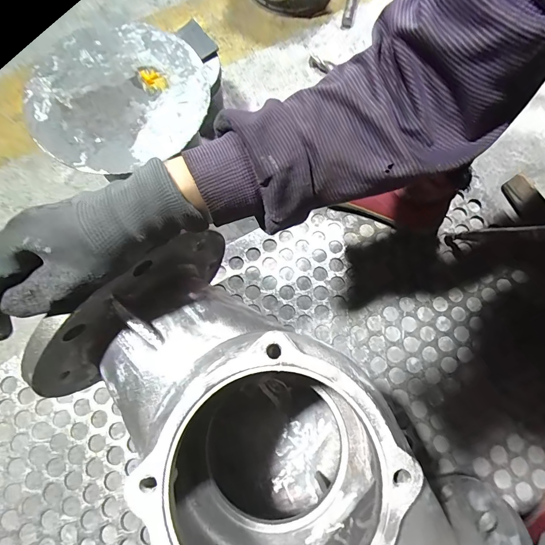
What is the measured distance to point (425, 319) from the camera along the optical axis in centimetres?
48.0

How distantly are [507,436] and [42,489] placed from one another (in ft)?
1.859

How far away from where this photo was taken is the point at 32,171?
51.8 cm

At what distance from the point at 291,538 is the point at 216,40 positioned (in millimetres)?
673

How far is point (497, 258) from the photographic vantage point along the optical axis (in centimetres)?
50.1

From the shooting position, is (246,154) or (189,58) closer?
(246,154)

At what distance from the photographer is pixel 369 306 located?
48.5 centimetres

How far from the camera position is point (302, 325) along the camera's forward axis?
47.2cm

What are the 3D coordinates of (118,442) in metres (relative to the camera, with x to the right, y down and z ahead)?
(-0.186, 0.206, 0.430)

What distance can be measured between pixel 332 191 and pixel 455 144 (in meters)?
0.091

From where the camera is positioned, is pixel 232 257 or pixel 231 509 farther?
pixel 232 257

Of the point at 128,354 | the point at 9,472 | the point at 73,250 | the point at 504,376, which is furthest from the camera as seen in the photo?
the point at 504,376

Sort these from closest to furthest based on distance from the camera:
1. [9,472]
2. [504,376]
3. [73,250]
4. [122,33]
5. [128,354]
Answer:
[73,250]
[128,354]
[122,33]
[9,472]
[504,376]

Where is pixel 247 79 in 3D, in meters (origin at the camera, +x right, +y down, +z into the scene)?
(-0.041, -0.309, 0.564)

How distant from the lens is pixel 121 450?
42.7 cm

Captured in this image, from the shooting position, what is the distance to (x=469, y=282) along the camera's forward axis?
49.2 cm

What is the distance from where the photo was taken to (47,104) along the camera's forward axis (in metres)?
0.302

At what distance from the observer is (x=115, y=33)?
0.326 m

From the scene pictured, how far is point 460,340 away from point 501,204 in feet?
0.697

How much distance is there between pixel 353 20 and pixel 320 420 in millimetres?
628

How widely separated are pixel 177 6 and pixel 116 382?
57.9 cm

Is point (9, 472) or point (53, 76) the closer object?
point (53, 76)

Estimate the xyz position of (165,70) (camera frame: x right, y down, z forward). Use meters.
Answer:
(-0.095, -0.181, 0.316)
